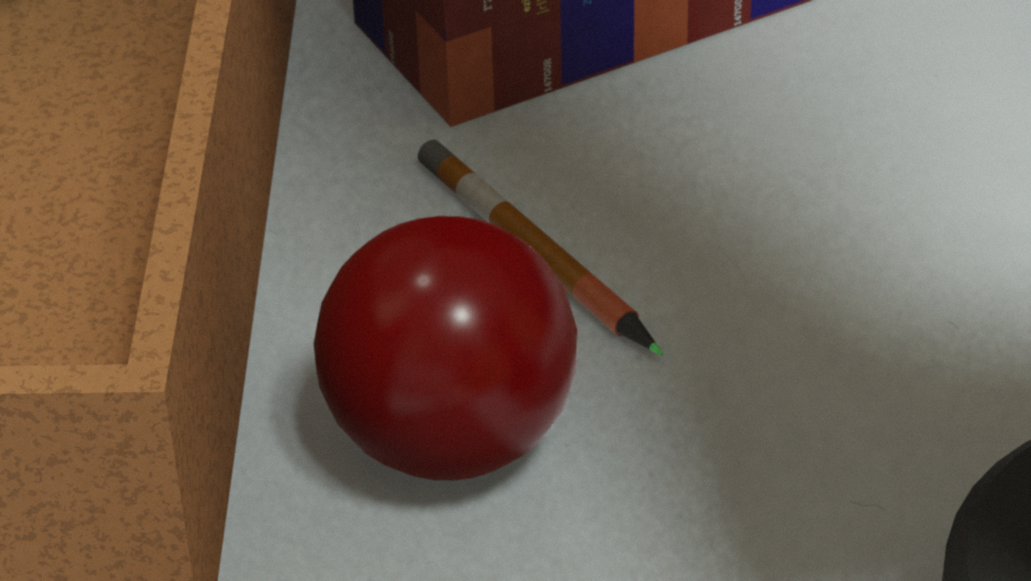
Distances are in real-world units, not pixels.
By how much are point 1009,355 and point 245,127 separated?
0.602 feet

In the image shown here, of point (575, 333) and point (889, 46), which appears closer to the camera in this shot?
point (575, 333)

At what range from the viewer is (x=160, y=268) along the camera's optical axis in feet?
1.649

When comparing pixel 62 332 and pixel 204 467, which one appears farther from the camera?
pixel 62 332

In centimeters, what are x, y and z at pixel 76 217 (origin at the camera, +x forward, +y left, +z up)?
(63.3, 10.8, 1.8)

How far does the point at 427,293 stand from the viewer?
0.527m

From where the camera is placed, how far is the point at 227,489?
0.559 meters

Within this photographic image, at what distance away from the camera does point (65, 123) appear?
0.663m

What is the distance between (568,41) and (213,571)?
0.635 ft

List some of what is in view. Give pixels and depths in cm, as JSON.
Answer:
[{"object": "ball", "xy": [445, 347], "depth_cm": 52.5}]

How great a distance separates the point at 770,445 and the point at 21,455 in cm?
17.1

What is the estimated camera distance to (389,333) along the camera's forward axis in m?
0.527

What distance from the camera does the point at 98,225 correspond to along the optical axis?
0.630 meters

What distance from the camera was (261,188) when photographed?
24.56 inches

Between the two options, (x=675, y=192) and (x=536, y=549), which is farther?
(x=675, y=192)

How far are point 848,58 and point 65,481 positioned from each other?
0.906 feet

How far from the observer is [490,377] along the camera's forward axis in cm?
52.7

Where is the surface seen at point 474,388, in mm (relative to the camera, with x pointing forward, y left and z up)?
(526, 8, -20)
